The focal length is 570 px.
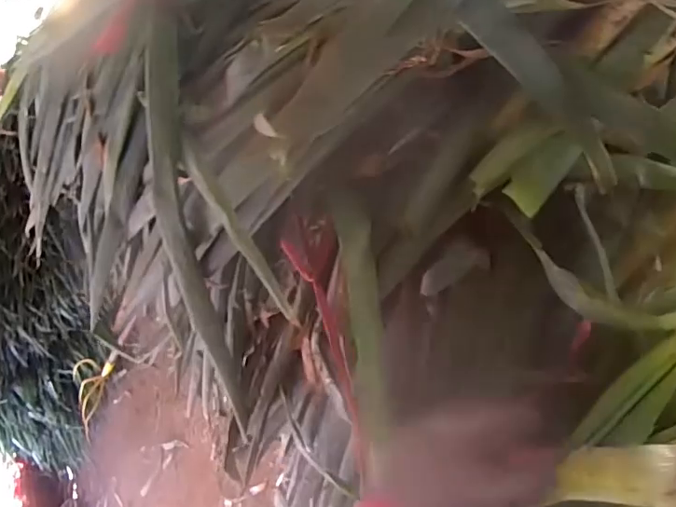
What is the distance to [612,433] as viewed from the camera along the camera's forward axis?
40.5cm

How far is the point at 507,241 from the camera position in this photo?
1.490ft

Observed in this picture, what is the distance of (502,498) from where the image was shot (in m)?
0.31

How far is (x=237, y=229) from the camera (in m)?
0.43

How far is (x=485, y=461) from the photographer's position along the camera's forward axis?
31.0cm

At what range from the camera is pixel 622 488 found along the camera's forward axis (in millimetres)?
317

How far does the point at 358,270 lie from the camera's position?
457mm

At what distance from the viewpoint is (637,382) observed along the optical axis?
15.82 inches

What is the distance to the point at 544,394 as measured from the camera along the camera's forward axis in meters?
0.45
